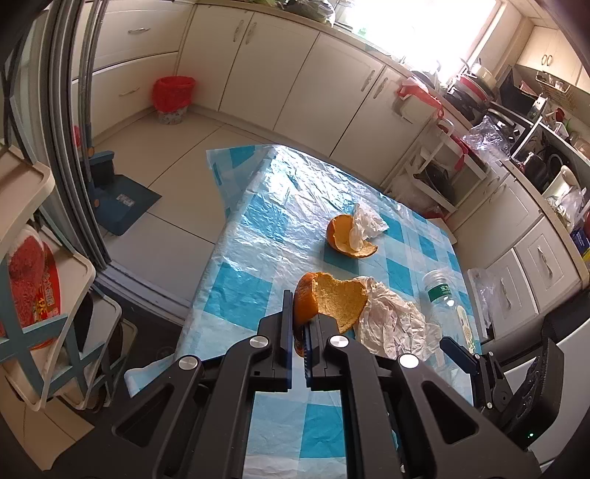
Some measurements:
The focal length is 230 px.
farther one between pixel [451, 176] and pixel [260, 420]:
Pixel [451, 176].
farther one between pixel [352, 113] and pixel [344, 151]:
Pixel [344, 151].
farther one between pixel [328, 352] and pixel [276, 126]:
Pixel [276, 126].
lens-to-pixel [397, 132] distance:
105cm.
